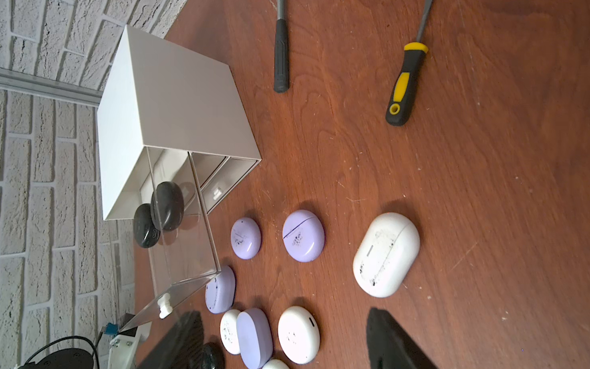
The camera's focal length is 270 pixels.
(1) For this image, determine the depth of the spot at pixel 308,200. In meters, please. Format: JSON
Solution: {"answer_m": 0.294}
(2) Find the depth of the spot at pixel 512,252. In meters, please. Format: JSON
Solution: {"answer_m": 0.180}
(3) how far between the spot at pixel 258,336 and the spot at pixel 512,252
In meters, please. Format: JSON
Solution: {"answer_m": 0.254}
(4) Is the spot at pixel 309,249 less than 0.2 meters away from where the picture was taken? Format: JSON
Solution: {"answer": false}
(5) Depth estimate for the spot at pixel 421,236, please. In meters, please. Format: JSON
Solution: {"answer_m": 0.216}
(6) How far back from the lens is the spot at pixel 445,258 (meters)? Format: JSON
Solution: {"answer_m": 0.205}
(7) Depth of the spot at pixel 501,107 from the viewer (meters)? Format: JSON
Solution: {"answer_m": 0.184}
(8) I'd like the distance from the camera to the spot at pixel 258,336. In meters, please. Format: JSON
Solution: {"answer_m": 0.310}
